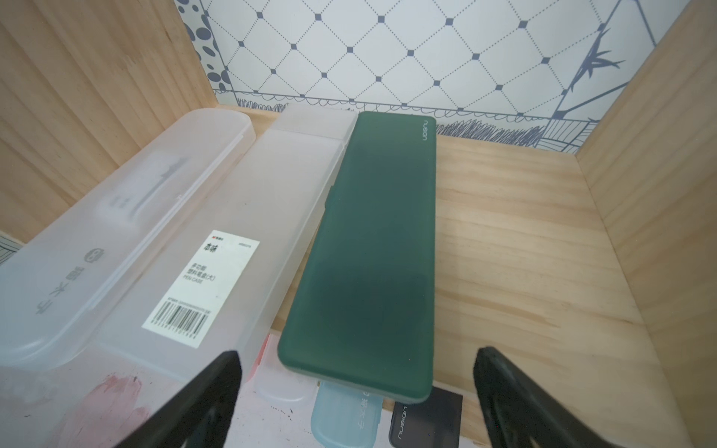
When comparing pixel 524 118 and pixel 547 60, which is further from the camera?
pixel 524 118

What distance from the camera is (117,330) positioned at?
0.390 ft

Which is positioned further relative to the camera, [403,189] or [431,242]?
[403,189]

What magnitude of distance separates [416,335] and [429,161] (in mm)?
119

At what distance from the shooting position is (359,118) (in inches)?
8.81

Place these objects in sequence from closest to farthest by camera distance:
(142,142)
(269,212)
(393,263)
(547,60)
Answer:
(393,263)
(269,212)
(142,142)
(547,60)

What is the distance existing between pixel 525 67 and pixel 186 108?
35.5cm

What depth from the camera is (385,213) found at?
0.157 meters

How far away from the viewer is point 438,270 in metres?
0.161

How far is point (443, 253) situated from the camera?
0.169 m

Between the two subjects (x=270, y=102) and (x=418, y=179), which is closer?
(x=418, y=179)

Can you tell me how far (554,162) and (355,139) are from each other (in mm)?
177

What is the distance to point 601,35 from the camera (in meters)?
0.235

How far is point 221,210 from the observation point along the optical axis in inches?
6.38

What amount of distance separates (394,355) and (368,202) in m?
0.085

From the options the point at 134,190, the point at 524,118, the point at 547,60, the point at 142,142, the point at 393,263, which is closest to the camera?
the point at 393,263

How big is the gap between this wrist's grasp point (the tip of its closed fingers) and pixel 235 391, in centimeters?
4.8

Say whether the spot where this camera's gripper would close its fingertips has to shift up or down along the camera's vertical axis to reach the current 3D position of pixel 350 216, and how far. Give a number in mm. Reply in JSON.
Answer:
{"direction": "up", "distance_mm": 52}

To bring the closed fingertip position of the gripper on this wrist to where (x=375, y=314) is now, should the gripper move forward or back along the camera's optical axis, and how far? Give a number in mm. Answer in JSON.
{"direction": "forward", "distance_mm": 26}

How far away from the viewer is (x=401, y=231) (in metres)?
0.149

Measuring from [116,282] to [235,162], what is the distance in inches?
4.67

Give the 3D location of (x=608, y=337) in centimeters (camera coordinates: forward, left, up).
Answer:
(13.5, -13.7, -5.9)

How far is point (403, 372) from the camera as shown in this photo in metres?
0.107

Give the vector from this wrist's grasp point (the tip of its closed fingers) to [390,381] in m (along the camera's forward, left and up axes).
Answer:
(0.010, -0.014, -0.013)

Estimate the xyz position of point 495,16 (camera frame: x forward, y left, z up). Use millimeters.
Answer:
(241, -136, 182)

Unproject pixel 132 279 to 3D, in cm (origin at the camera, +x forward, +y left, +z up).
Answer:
(15.3, 13.6, -3.4)

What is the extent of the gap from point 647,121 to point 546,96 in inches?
5.68
